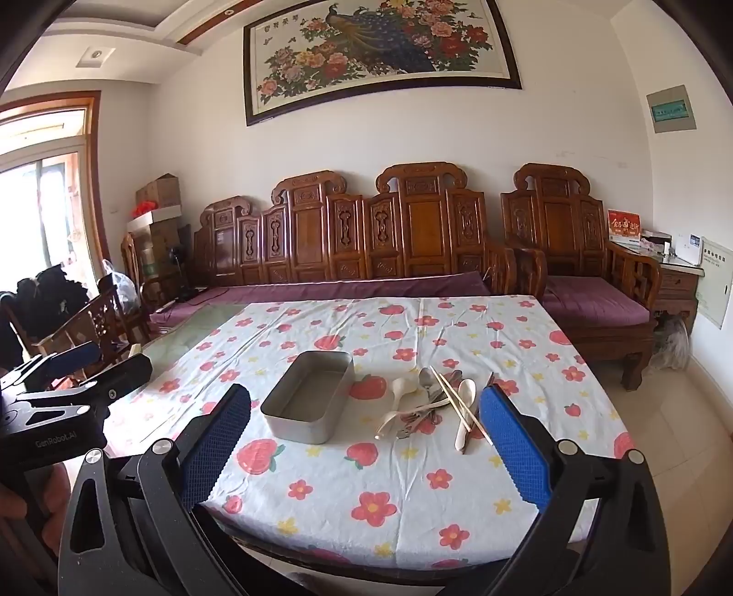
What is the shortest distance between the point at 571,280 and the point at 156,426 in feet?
5.796

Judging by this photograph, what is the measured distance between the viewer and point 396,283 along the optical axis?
4.799 ft

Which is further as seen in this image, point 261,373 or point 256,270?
point 256,270

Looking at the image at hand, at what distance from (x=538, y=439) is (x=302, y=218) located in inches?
69.88

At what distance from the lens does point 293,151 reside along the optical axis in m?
1.585

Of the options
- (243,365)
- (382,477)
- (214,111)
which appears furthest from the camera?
(214,111)

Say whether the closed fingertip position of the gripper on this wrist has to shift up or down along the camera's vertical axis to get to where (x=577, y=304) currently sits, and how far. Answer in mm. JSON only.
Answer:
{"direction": "up", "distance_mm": 58}

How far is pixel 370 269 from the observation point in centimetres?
162.3

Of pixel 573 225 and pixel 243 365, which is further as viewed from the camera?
pixel 573 225

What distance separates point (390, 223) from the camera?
1.550 meters

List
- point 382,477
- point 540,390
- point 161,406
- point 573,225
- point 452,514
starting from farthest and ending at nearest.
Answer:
1. point 573,225
2. point 161,406
3. point 540,390
4. point 382,477
5. point 452,514

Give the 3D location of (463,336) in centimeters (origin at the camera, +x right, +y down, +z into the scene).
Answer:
(25.0, 6.9, 68.4)

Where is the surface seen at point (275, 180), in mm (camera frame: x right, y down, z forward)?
(-601, -861, 1689)

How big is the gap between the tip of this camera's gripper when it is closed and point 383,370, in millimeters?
479

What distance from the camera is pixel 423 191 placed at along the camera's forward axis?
1.470 m

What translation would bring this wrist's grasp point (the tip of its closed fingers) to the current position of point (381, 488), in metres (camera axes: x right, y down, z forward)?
(0.022, 0.209, 0.202)

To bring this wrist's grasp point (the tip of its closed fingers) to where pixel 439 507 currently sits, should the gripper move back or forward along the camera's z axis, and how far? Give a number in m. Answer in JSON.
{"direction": "forward", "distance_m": 0.159}

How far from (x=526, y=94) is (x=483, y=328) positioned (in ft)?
5.028

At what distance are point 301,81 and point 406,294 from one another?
154.1 cm

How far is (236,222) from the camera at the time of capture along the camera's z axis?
1806 millimetres

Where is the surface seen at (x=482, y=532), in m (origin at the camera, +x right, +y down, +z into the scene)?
(0.141, 0.269, 0.238)

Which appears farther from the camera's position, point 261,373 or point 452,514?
point 261,373

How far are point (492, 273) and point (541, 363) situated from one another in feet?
2.580

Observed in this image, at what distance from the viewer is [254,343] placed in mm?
774

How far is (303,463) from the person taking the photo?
1.259ft

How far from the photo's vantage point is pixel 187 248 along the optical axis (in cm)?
196.9

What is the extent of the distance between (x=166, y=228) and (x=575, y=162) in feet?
9.459
